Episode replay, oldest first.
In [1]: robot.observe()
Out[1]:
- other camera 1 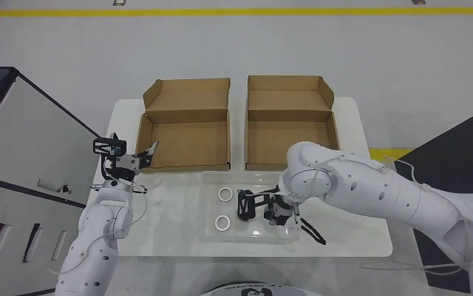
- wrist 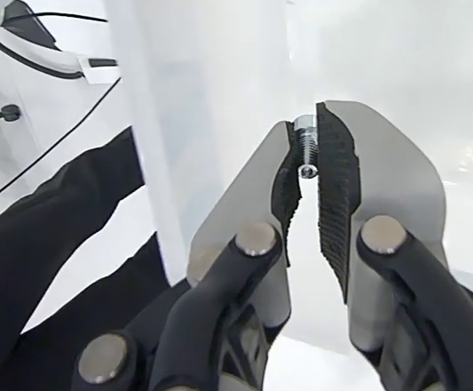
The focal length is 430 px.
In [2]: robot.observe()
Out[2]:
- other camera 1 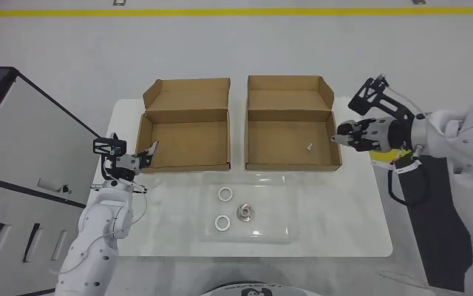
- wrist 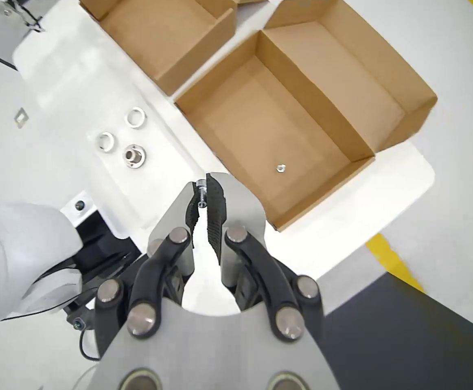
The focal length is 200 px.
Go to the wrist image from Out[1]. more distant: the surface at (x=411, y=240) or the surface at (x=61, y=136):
The surface at (x=61, y=136)
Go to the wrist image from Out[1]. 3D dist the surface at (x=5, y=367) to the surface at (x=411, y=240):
31.8 inches
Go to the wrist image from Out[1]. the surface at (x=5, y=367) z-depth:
29.9 inches
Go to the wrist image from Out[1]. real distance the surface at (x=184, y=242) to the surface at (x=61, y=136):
57.0 inches
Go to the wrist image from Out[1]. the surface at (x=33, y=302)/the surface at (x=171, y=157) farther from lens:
The surface at (x=33, y=302)
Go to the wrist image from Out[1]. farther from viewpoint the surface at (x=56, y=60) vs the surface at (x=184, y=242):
The surface at (x=56, y=60)
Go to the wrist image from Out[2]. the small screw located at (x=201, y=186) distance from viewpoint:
5.0 inches
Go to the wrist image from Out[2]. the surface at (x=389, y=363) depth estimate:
27.8 inches
